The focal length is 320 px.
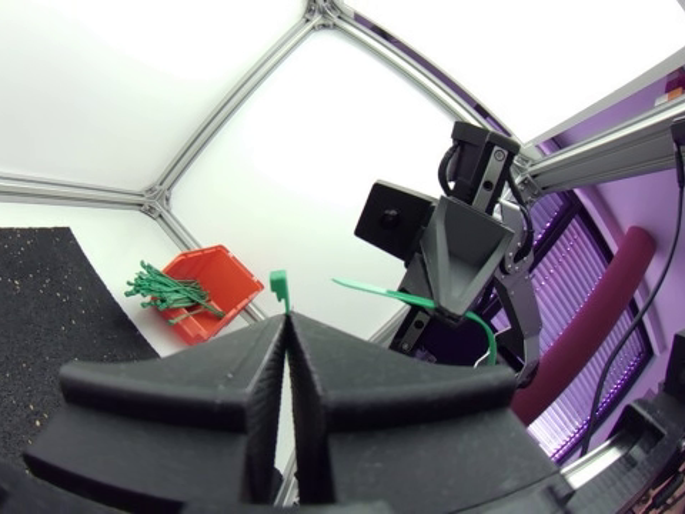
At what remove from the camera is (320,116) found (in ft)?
2.534

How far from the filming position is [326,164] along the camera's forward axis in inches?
30.83

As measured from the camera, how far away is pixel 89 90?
1.280ft

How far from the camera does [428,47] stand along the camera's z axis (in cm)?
62.9

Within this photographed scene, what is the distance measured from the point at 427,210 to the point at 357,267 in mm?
587

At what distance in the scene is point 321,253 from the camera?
80.4cm

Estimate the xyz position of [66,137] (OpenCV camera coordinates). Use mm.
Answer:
(-513, -222, 414)

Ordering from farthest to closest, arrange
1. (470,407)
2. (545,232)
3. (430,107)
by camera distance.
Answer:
(545,232) → (430,107) → (470,407)

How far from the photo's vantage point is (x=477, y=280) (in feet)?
0.455

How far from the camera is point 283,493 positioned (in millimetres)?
393

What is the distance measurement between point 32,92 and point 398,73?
82.4 centimetres

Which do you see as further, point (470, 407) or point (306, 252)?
point (306, 252)

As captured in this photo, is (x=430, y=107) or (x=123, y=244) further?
(x=430, y=107)

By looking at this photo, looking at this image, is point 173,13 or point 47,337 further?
point 173,13

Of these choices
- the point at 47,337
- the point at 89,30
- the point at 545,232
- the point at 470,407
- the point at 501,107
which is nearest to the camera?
the point at 470,407

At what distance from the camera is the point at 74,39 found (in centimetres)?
28.5

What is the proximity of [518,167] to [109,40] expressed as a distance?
914 millimetres

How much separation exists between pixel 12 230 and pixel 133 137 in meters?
0.373

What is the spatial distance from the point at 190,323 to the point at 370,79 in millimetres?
714

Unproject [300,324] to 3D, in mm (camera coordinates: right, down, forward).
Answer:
(-12, 20, 91)

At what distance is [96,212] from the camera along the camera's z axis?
567 mm

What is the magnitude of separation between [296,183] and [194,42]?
1.390 ft

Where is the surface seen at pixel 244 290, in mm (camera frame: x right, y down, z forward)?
(-216, 77, 697)
